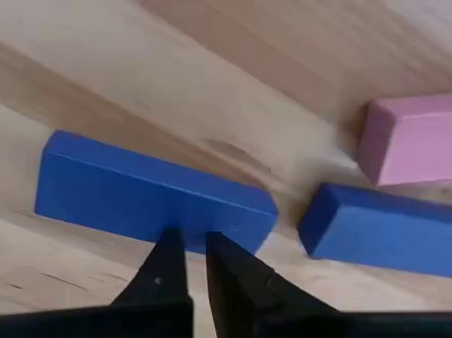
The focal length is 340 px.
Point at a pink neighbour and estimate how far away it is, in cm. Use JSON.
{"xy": [430, 135], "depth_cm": 9.5}
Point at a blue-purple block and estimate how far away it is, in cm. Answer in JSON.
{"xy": [141, 191], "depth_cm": 9.8}
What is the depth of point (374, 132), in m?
0.10
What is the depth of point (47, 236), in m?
0.12
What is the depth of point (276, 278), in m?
0.07
